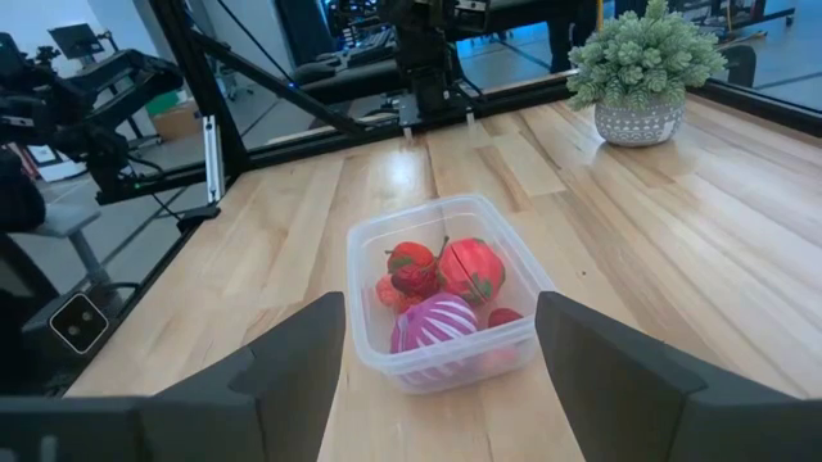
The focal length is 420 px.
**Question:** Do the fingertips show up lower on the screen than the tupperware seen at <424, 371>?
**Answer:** No.

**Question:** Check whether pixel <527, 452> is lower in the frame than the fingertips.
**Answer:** Yes.

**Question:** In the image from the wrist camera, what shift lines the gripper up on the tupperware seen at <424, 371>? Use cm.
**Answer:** 0.1 centimeters left, then 10.3 centimeters down.

